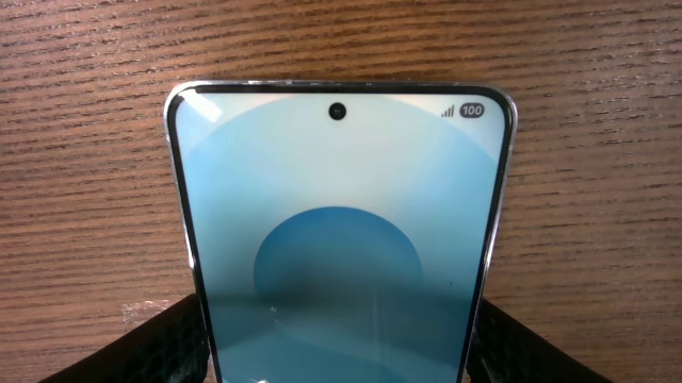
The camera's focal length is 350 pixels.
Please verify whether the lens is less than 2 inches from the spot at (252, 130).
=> no
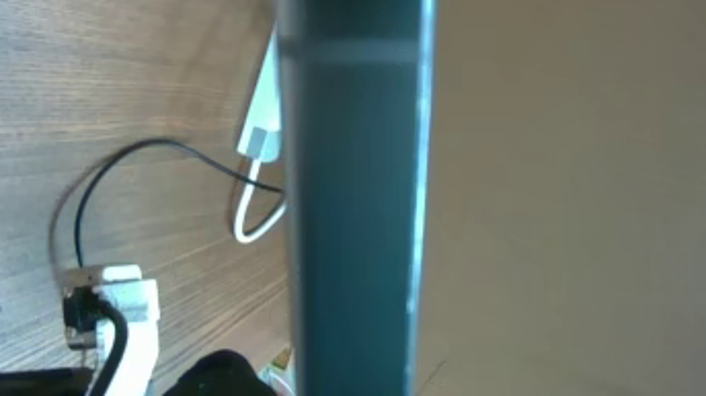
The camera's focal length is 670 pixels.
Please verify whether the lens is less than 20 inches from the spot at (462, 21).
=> no
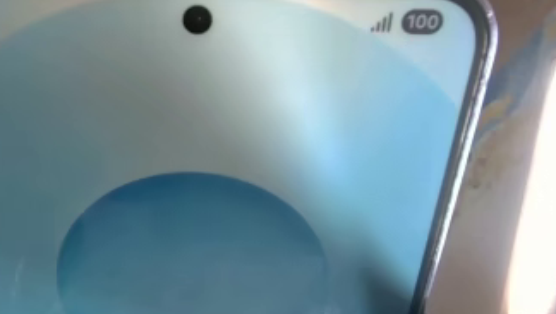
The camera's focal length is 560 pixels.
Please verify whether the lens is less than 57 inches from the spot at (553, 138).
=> no
